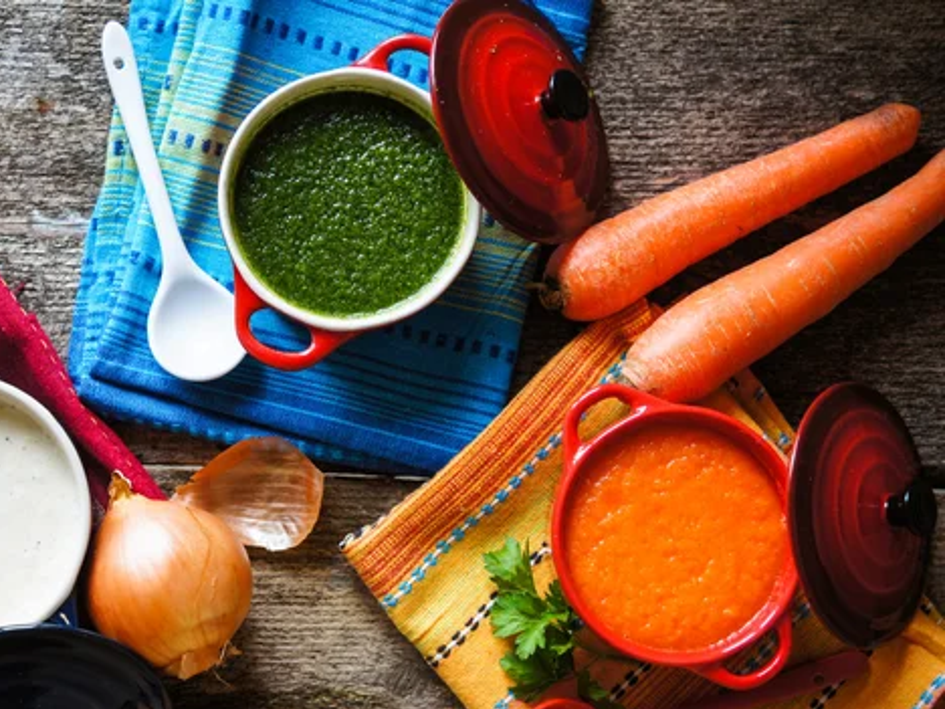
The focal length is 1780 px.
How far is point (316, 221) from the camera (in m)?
0.682
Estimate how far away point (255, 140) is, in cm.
67.9
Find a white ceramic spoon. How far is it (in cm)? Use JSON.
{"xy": [182, 281], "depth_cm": 69.8}
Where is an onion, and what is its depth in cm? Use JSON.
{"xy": [168, 582], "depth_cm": 66.2}
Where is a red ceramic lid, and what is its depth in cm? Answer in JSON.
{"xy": [859, 516], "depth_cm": 66.4}
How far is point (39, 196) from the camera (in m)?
0.718
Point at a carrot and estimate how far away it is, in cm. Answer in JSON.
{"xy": [715, 213], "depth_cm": 70.4}
